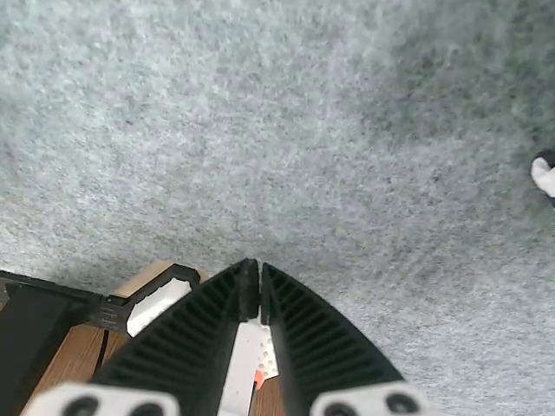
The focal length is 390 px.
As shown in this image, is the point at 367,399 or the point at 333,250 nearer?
the point at 367,399

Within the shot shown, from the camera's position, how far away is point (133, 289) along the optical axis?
0.26 meters

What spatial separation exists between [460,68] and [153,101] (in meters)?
0.12

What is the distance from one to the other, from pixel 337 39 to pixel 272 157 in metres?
0.06

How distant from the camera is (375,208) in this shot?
0.18 m

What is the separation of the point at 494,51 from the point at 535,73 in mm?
17

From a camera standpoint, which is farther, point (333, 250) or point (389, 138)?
point (333, 250)

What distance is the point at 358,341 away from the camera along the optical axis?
0.306 feet

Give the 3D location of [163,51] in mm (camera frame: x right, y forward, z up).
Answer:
(-41, 146, 57)

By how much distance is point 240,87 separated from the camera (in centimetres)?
15.1

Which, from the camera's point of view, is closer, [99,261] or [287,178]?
[287,178]

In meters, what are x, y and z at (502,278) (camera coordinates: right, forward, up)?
(0.115, 0.198, -0.037)

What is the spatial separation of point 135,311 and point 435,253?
0.591 ft

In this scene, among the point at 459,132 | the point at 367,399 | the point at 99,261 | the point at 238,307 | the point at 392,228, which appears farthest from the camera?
the point at 99,261

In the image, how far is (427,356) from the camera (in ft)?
0.83

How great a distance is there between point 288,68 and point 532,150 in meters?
0.10

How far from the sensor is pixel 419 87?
0.14 metres

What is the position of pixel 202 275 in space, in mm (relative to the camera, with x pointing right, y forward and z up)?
(-42, 230, -41)

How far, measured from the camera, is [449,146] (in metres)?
0.15

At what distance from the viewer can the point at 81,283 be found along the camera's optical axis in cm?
25.6

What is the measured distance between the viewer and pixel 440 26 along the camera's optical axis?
12.7cm

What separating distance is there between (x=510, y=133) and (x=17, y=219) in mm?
246

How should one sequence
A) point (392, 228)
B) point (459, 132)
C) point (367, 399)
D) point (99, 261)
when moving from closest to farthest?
point (367, 399), point (459, 132), point (392, 228), point (99, 261)
